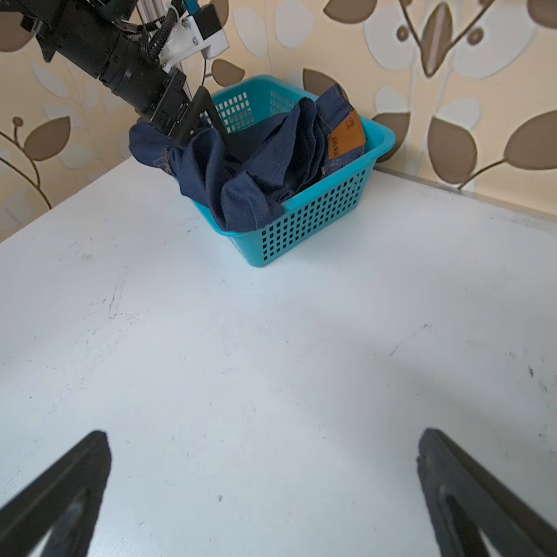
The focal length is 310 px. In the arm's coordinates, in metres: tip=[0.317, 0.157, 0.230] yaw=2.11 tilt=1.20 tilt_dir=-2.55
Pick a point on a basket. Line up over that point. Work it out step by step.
Basket: at (314, 226)
Where the gripper would land: (297, 525)
Error right in the image ≈ 0.051 m
Error up in the image ≈ 0.312 m
Image right, in the arm's axes = (cos(yaw), sin(yaw)) = (cos(2.11), sin(2.11)) = (-0.513, 0.858)
Image up, in the arm's axes = (-sin(yaw), cos(yaw)) = (-0.858, -0.513)
Move = error right × image right + error up × image up = 0.051 × (-0.513, 0.858) + 0.312 × (-0.858, -0.513) = (-0.294, -0.116) m
Goal = tip + move = (0.317, 0.157) + (-0.294, -0.116) = (0.023, 0.041) m
Length of the move = √((-0.294)² + (-0.116)²) = 0.316 m
Already lined up (within 0.02 m)? 0.316 ≥ 0.02, so no
